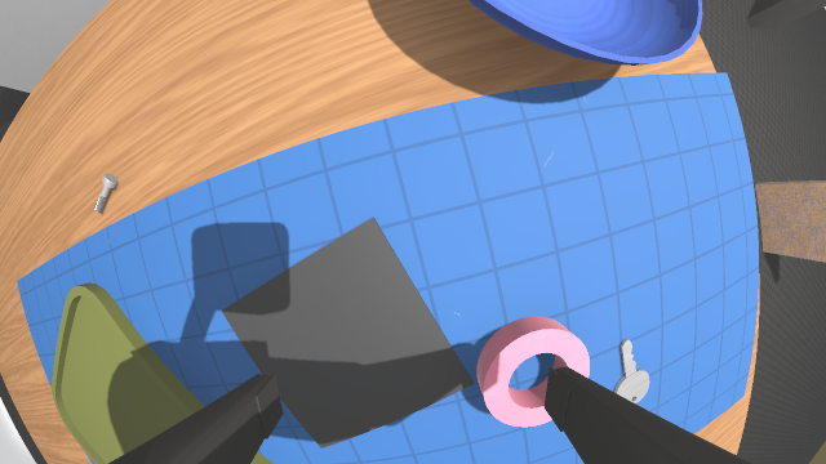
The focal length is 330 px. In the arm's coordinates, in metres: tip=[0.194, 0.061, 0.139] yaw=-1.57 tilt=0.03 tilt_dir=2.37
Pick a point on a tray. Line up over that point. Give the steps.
Tray: at (112, 379)
Going straight down, the gripper lands at: (413, 343)
Offset right in the picture ~ -0.236 m
Offset up in the picture ~ -0.054 m
Picture right, in the arm's axes = (cos(yaw), sin(yaw)) = (cos(-1.57), sin(-1.57)) = (0.001, -1.000)
Picture up, in the arm's axes = (-sin(yaw), cos(yaw)) = (1.000, 0.001)
Move = offset right * picture right + offset up * picture up = -0.236 * (0.001, -1.000) + (-0.054) * (1.000, 0.001) = (-0.054, 0.236) m
Goal = tip + move = (0.194, 0.061) + (-0.054, 0.236) = (0.140, 0.297) m
Length of the move = sqrt((-0.054)**2 + 0.236**2) = 0.242 m
Lined up before moving (within 0.02 m)? 0.242 >= 0.02, so no
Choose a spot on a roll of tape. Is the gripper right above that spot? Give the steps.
Roll of tape: at (511, 353)
Going straight down, the gripper lands at: (413, 343)
Offset right in the picture ~ 0.045 m
Offset up in the picture ~ -0.001 m
Picture right, in the arm's axes = (cos(yaw), sin(yaw)) = (cos(-1.57), sin(-1.57)) = (0.001, -1.000)
Picture up, in the arm's axes = (-sin(yaw), cos(yaw)) = (1.000, 0.001)
Move = offset right * picture right + offset up * picture up = 0.045 * (0.001, -1.000) + (-0.001) * (1.000, 0.001) = (-0.001, -0.045) m
Goal = tip + move = (0.194, 0.061) + (-0.001, -0.045) = (0.193, 0.016) m
Length of the move = sqrt((-0.001)**2 + (-0.045)**2) = 0.045 m
Lined up (within 0.02 m)? 0.045 >= 0.02, so no
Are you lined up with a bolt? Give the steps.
Bolt: at (109, 184)
Going straight down, the gripper lands at: (413, 343)
Offset right in the picture ~ -0.192 m
Offset up in the picture ~ 0.091 m
Picture right, in the arm's axes = (cos(yaw), sin(yaw)) = (cos(-1.57), sin(-1.57)) = (0.001, -1.000)
Picture up, in the arm's axes = (-sin(yaw), cos(yaw)) = (1.000, 0.001)
Move = offset right * picture right + offset up * picture up = -0.192 * (0.001, -1.000) + 0.091 * (1.000, 0.001) = (0.091, 0.192) m
Goal = tip + move = (0.194, 0.061) + (0.091, 0.192) = (0.285, 0.253) m
Length of the move = sqrt(0.091**2 + 0.192**2) = 0.212 m
Lined up (within 0.02 m)? 0.212 >= 0.02, so no
